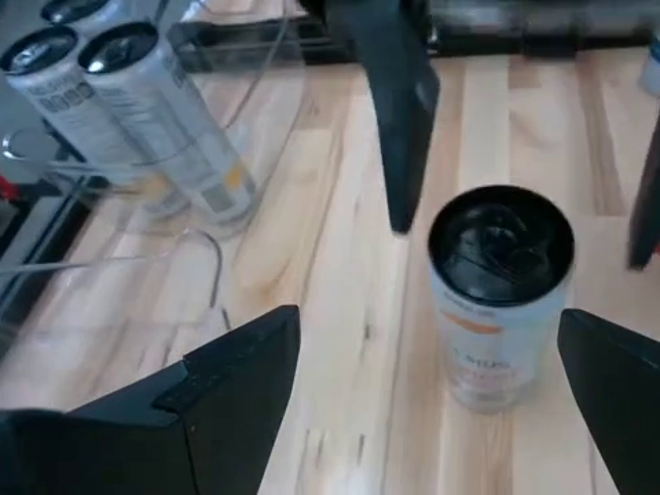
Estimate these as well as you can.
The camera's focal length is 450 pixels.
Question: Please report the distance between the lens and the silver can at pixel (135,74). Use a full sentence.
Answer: Along the camera's viewing axis, the silver can at pixel (135,74) is 0.277m out.

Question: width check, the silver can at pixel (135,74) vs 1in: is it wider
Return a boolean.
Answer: True

